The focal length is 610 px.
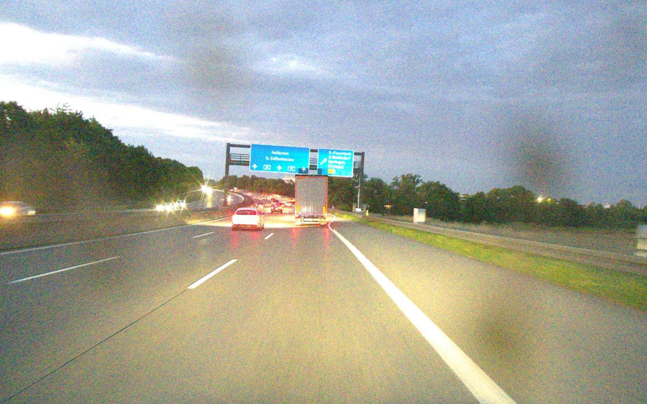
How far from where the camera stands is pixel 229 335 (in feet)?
24.1

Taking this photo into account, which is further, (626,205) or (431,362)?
(626,205)

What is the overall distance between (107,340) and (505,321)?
17.2ft

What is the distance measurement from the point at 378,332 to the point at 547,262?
8762 mm

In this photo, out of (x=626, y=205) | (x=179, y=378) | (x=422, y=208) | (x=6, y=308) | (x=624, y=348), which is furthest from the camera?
(x=422, y=208)

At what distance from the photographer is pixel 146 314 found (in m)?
8.77

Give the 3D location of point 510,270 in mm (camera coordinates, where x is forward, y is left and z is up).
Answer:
(15377, -4778, -1680)

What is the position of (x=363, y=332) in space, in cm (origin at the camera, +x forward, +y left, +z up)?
(755, -50, -156)

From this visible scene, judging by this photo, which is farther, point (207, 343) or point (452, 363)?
point (207, 343)

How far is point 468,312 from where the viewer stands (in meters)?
9.10

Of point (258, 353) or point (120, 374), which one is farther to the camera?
point (258, 353)

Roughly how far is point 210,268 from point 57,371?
9927 mm

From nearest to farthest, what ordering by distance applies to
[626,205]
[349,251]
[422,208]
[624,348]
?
[624,348] → [626,205] → [349,251] → [422,208]

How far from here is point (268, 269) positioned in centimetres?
1548

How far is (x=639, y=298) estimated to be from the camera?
31.8ft

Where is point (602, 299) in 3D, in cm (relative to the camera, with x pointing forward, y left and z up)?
(1051, -491, -163)

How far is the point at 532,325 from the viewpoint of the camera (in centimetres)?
799

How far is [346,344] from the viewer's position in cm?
695

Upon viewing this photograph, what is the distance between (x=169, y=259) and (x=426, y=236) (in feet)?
46.8

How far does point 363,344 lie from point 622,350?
2.88 meters

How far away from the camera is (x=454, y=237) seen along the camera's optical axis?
2537 cm

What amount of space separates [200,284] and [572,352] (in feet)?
25.5

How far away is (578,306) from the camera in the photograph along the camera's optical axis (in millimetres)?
9765
